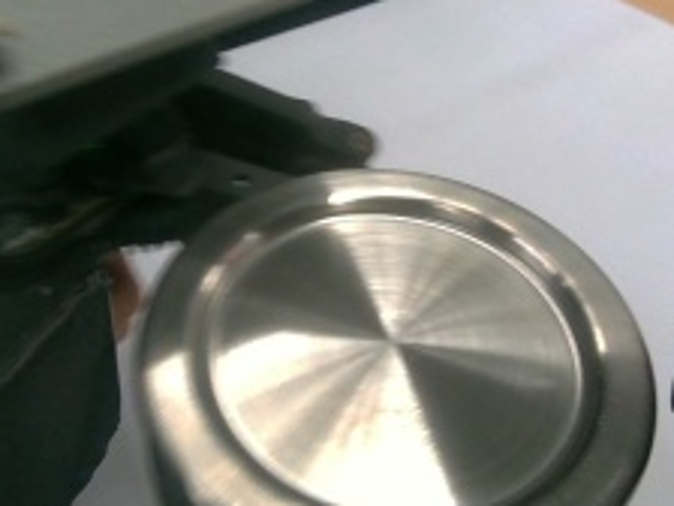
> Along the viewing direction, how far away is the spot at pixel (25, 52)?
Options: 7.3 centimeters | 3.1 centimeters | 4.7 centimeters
7.3 centimeters
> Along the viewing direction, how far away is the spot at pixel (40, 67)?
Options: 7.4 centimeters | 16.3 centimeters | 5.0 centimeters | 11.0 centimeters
7.4 centimeters
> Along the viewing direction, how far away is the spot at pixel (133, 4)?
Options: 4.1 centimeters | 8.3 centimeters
8.3 centimeters
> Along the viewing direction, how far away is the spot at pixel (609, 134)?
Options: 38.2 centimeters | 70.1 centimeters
38.2 centimeters
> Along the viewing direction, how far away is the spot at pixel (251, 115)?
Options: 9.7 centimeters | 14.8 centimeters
14.8 centimeters
